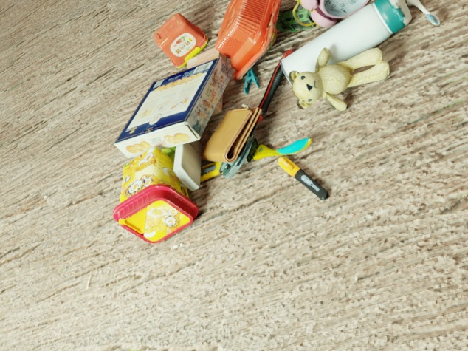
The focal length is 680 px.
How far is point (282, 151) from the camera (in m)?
1.080
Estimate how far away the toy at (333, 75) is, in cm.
106.5
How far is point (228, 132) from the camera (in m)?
1.135
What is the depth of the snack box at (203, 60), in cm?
131.7
